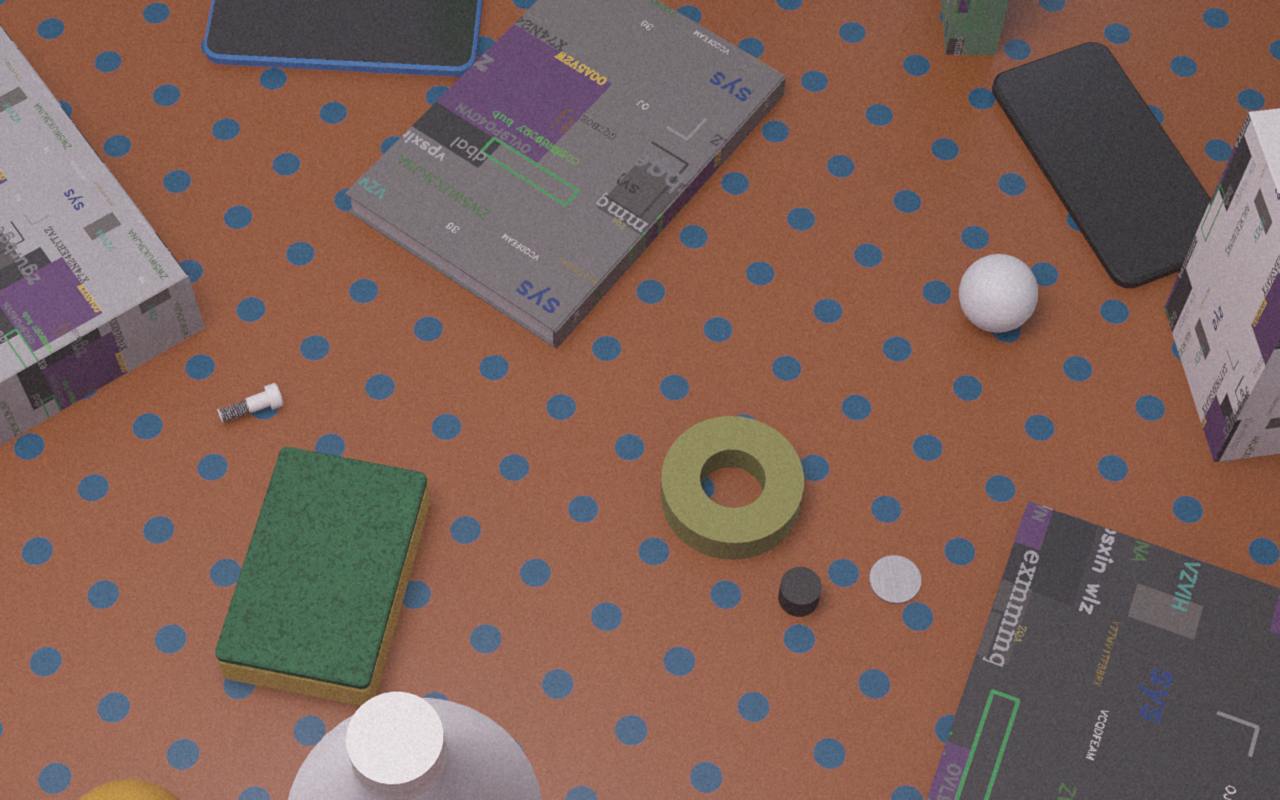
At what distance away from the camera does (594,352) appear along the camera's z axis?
1.092m

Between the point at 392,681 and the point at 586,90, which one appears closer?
the point at 392,681

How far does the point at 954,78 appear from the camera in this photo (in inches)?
46.55

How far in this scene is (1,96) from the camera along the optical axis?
110.2cm

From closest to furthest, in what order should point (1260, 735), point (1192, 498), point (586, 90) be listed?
point (1260, 735) < point (1192, 498) < point (586, 90)

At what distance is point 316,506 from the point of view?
1.015m

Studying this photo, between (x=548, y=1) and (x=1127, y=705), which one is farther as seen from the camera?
(x=548, y=1)

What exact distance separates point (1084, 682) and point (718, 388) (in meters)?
0.233

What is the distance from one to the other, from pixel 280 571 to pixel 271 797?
0.341 feet

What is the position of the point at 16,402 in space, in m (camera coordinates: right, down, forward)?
(-0.303, 0.001, 1.041)

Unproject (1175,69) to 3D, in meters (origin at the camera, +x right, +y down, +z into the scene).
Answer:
(0.297, -0.184, 1.188)

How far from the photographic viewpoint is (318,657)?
0.977 m

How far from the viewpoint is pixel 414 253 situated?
3.671 feet

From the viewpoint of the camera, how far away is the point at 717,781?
0.981 metres

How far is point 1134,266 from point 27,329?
22.06 inches

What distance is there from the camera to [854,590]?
3.377 ft

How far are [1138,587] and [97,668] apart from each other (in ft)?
1.621
